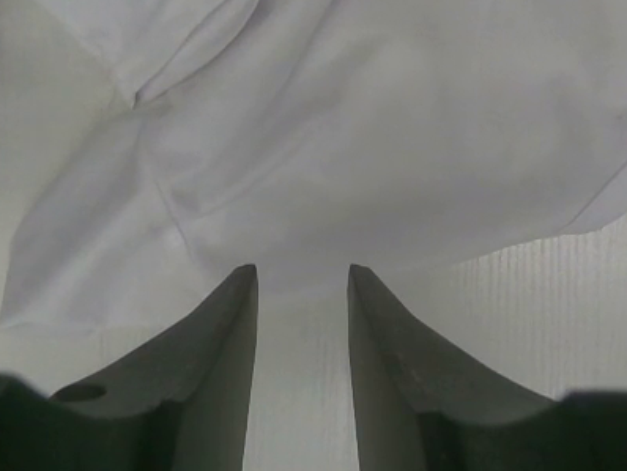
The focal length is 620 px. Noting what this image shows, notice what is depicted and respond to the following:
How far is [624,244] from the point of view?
0.245m

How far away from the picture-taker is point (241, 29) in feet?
0.865

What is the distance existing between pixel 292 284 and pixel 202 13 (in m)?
0.126

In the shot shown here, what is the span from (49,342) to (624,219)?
0.853ft

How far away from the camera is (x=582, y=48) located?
241mm

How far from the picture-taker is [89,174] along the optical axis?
0.281m

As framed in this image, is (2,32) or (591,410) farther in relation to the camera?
(2,32)

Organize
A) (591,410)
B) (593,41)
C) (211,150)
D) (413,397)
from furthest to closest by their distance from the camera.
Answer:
(211,150) → (593,41) → (413,397) → (591,410)

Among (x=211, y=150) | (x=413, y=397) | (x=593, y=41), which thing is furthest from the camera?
(x=211, y=150)

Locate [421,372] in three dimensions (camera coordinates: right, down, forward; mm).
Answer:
(14, 18, 83)

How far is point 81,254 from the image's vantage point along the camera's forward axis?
0.284 metres

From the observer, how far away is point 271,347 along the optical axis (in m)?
0.273

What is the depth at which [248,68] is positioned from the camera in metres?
0.265

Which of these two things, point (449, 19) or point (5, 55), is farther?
point (5, 55)

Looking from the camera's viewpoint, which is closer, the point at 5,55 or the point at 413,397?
the point at 413,397

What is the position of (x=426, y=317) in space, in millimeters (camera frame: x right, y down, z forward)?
(47, 34, 261)

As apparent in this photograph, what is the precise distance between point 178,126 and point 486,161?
13.4cm

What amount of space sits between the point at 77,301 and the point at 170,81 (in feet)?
0.364

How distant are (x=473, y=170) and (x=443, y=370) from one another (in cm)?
18.0

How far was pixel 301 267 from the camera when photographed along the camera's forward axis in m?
0.268

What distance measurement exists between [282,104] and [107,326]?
0.130 meters

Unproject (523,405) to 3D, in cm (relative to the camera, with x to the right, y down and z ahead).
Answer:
(2.4, 1.9, 7.0)

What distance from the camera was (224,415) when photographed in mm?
92
